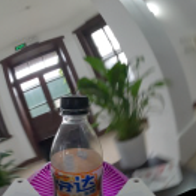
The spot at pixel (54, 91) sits 3.7 m from the camera.
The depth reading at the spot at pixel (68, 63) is 3.4 m.
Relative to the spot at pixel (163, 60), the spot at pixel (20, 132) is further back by 1.9 m.
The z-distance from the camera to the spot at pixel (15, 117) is 3.0 m.
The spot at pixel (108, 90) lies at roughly 0.6 m from the camera.
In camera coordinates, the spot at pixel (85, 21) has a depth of 3.2 m.
